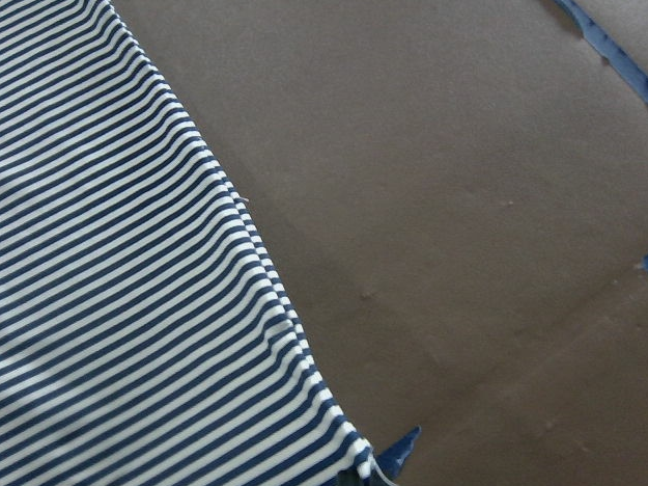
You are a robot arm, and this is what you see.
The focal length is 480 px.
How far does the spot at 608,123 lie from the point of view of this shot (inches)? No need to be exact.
It's roughly 9in from the lens.
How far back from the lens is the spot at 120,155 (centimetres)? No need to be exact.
Maybe 23cm.
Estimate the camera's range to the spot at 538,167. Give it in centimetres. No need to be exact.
22cm from the camera.
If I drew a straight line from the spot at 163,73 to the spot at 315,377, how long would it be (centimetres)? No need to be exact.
17cm or so.
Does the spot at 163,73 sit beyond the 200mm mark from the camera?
Yes.
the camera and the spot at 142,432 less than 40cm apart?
Yes.
